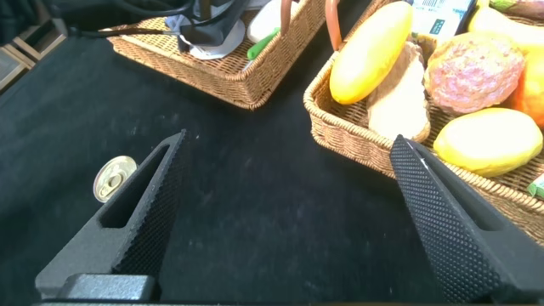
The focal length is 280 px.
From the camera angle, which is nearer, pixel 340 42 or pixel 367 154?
pixel 367 154

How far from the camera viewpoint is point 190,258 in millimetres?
319

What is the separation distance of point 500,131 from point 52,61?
31.94 inches

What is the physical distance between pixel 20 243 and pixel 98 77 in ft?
1.035

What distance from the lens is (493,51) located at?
0.741 feet

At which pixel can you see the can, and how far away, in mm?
(114, 177), 365 mm

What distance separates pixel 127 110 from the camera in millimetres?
468

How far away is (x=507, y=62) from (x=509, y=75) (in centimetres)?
1.1

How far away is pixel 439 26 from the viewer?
320mm

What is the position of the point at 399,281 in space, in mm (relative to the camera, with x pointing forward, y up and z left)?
(256, -118, -121)

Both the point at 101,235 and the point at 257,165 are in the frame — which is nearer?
the point at 101,235

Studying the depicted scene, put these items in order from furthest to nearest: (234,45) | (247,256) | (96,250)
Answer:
(234,45) > (247,256) > (96,250)

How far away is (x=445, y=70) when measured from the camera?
0.243 m

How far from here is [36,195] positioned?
0.429 meters

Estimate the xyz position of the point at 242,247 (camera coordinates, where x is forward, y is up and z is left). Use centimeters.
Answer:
(31.0, -10.3, 3.1)

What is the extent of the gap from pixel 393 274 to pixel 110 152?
1.392 feet

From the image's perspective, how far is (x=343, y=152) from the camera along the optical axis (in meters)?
0.325

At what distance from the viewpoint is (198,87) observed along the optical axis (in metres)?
0.439
